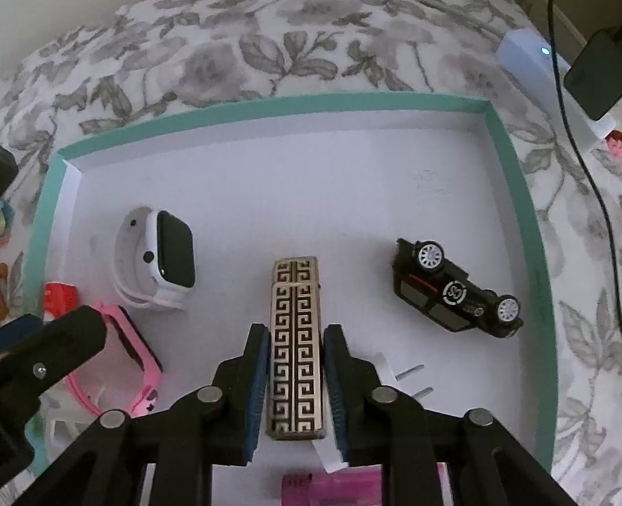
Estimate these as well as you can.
Is point x=99, y=91 less than 10 centimetres out from the lens?
No
Point x=331, y=127 — depth? Measure in cm. Round it. Say it as you would aloud.
Eighteen centimetres
What distance separates point x=192, y=32 from the camera? Measure in cm. Round it. Say it as you would aloud.
Twenty-three centimetres
